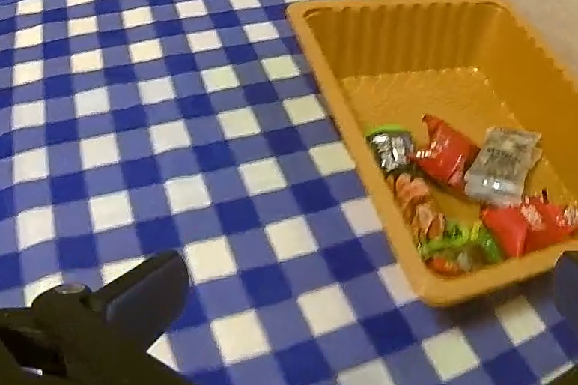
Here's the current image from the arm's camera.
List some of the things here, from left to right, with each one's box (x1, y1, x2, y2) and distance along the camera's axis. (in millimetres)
- red candy packet: [413, 115, 479, 192], 392 mm
- green candy wrapper: [419, 222, 505, 277], 346 mm
- clear silver snack packet: [464, 127, 541, 206], 387 mm

